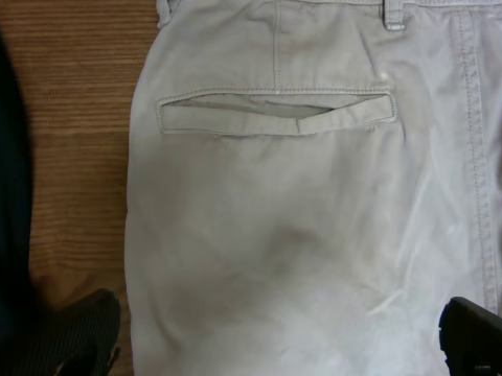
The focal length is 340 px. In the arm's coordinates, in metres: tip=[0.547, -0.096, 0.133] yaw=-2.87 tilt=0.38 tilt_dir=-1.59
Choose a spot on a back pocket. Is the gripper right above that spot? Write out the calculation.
Back pocket: pixel (276, 110)
Where the gripper would land: (258, 220)
Error right in the image ≈ 0.011 m
Error up in the image ≈ 0.075 m
Image right, in the arm's axes = (cos(yaw), sin(yaw)) = (cos(-2.87), sin(-2.87)) = (-0.963, -0.268)
Image up, in the arm's axes = (-sin(yaw), cos(yaw)) = (0.268, -0.963)
Move = error right × image right + error up × image up = 0.011 × (-0.963, -0.268) + 0.075 × (0.268, -0.963) = (0.010, -0.075) m
Target = tip + move = (0.547, -0.096) + (0.010, -0.075) = (0.557, -0.171) m
Length of the move = √(0.010² + (-0.075)²) = 0.076 m
Lined up (within 0.02 m)? 0.076 ≥ 0.02, so no
